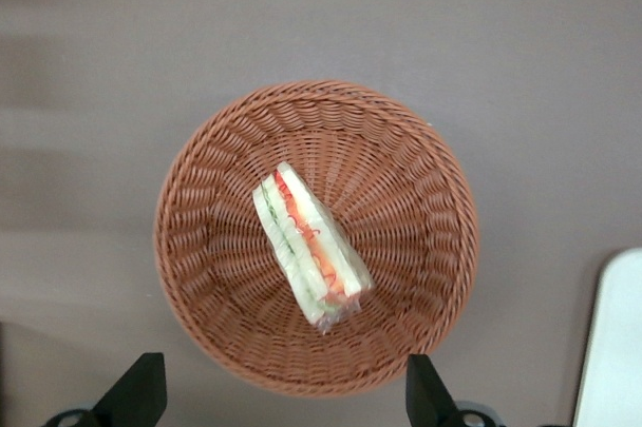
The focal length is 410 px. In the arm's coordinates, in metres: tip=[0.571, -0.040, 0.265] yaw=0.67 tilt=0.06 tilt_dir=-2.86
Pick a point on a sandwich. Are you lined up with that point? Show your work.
Sandwich: at (308, 247)
Going straight down, the gripper lands at: (312, 270)
Error right in the picture ~ -0.004 m
Error up in the picture ~ 0.015 m
Picture right, in the arm's axes = (cos(yaw), sin(yaw)) = (cos(0.67), sin(0.67)) = (0.784, 0.621)
Picture up, in the arm's axes = (-sin(yaw), cos(yaw)) = (-0.621, 0.784)
Move = error right * picture right + error up * picture up = -0.004 * (0.784, 0.621) + 0.015 * (-0.621, 0.784) = (-0.012, 0.009) m
Goal = tip + move = (0.571, -0.040) + (-0.012, 0.009) = (0.559, -0.031) m
Length of the move = sqrt((-0.012)**2 + 0.009**2) = 0.015 m
Lined up (within 0.02 m)? 0.015 < 0.02, so yes
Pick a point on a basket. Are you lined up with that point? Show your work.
Basket: at (422, 225)
Going straight down, the gripper lands at: (312, 270)
Error right in the picture ~ 0.103 m
Error up in the picture ~ 0.019 m
Picture right, in the arm's axes = (cos(yaw), sin(yaw)) = (cos(0.67), sin(0.67)) = (0.784, 0.621)
Picture up, in the arm's axes = (-sin(yaw), cos(yaw)) = (-0.621, 0.784)
Move = error right * picture right + error up * picture up = 0.103 * (0.784, 0.621) + 0.019 * (-0.621, 0.784) = (0.069, 0.079) m
Goal = tip + move = (0.571, -0.040) + (0.069, 0.079) = (0.640, 0.039) m
Length of the move = sqrt(0.069**2 + 0.079**2) = 0.105 m
Lined up (within 0.02 m)? 0.105 >= 0.02, so no
